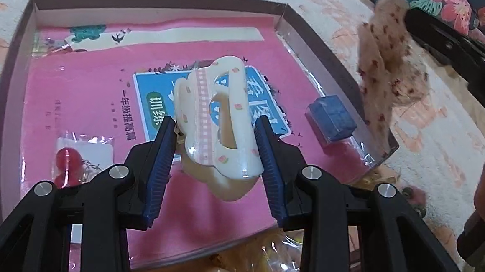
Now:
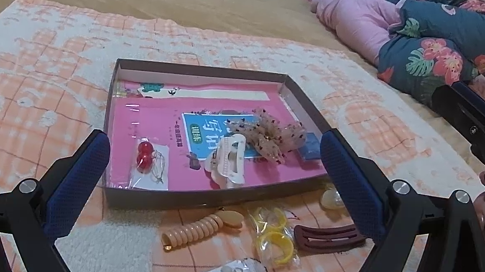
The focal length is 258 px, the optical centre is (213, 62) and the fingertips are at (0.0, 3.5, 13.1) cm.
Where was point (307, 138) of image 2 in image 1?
[331, 105]
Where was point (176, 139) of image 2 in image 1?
[124, 125]
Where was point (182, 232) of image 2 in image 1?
out of view
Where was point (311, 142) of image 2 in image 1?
[337, 113]
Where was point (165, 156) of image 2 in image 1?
[105, 165]
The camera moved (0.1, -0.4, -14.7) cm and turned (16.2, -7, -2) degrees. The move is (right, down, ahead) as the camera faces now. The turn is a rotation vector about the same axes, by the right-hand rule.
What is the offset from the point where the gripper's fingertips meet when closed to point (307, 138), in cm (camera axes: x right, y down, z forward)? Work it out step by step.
Match in image 1: (331, 105)
Lens distortion: large, but it mostly cancels out here
Corrected for the turn = (331, 105) rotated by (-16.2, 7, 2) degrees = (383, 198)
Disparity in x = 383 - 307 = 76 px
Pixels from centre = 383 - 213 = 170 px
Depth = (focal length * move right - pixels from centre * move ahead) / disparity = (258 * 0.1 - 170 * (-14.7)) / 76 = (25.8 - (-2499)) / 76 = 2524.8 / 76 = 33.2 cm
Right of the camera ~ 13.1 cm
Down from the camera ~ 10.7 cm
From the fingertips = (right, down, depth) - fingertips = (13.1, 10.7, 33.2) - (0.0, 3.5, 13.1) = (13.1, 7.2, 20.1) cm
Is that point where the fingertips would close? no
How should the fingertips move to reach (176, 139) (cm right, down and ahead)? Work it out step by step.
Match in image 1: (124, 125)
Lens distortion: small
Corrected for the turn = (124, 125) rotated by (-16.2, 7, 2) degrees = (146, 203)
Disparity in y = 203 - 139 = 64 px
Pixels from centre = 203 - 62 = 141 px
Depth = (focal length * move down - pixels from centre * move ahead) / disparity = (258 * (-0.4) - 141 * (-14.7)) / 64 = (-103.2 - (-2072.7)) / 64 = 1969.5 / 64 = 30.8 cm
Right of the camera ~ -4.7 cm
Down from the camera ~ 9.6 cm
From the fingertips = (right, down, depth) - fingertips = (-4.7, 9.6, 30.8) - (0.0, 3.5, 13.1) = (-4.7, 6.1, 17.7) cm
Is that point where the fingertips would close? no
